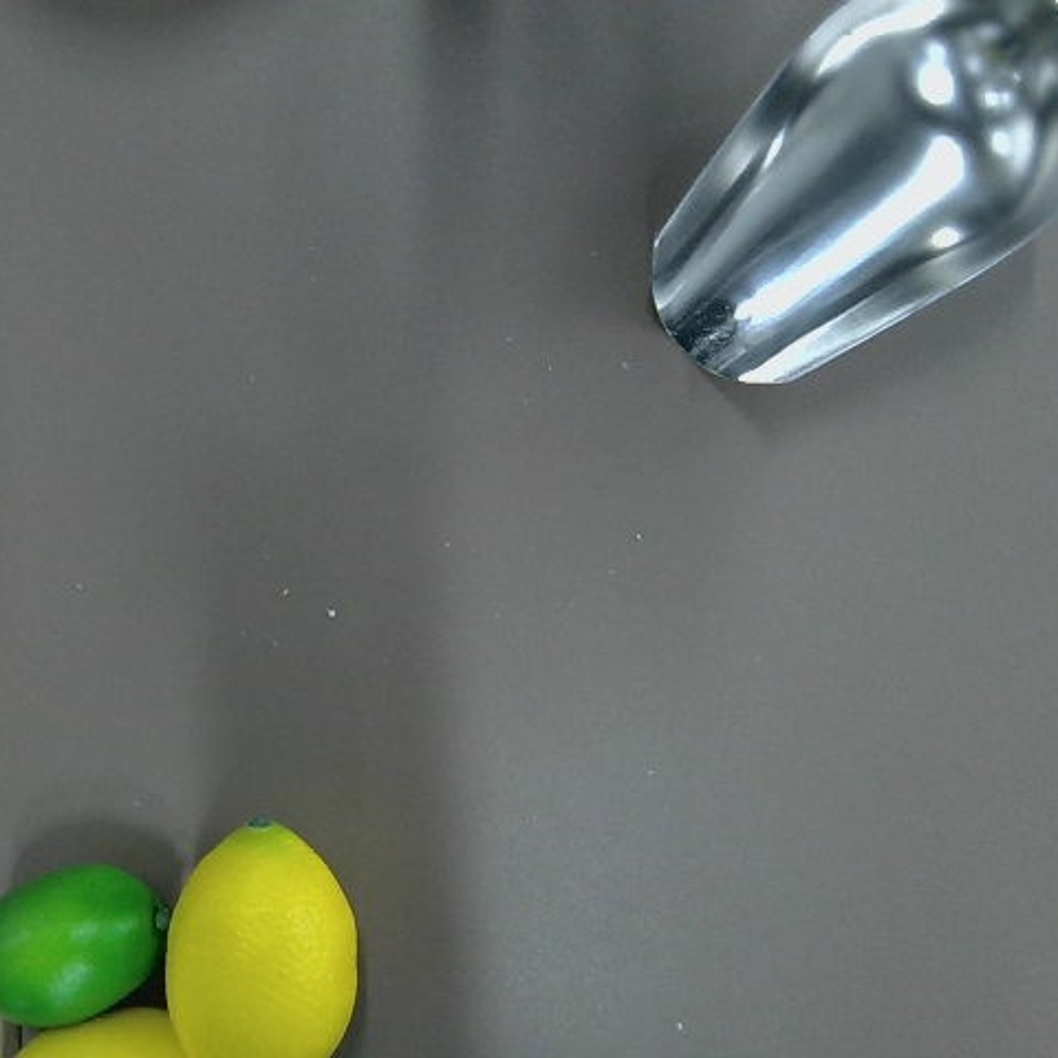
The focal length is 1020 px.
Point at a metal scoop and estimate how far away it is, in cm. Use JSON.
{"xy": [878, 179], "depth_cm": 34.2}
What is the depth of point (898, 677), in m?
0.370
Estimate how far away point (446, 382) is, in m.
0.386
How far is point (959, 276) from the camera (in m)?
0.339
